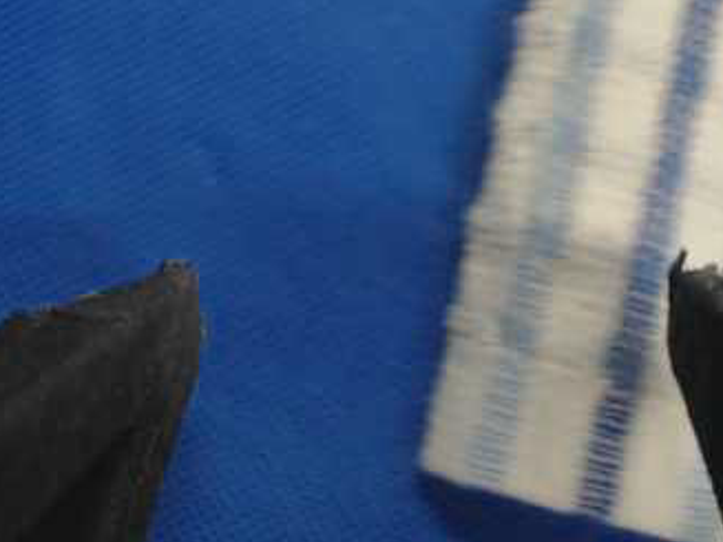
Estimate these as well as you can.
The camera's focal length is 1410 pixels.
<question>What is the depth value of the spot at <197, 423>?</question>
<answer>Roughly 7.2 in.</answer>
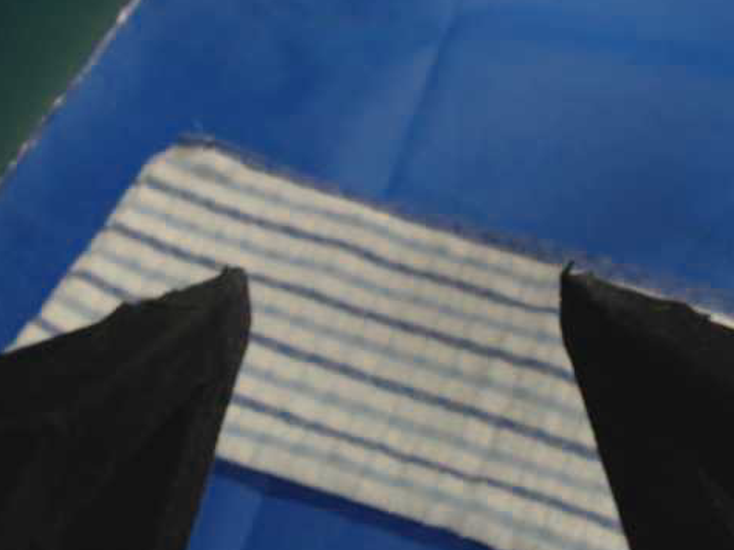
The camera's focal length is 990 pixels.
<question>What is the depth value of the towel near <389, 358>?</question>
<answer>Roughly 15.5 in.</answer>
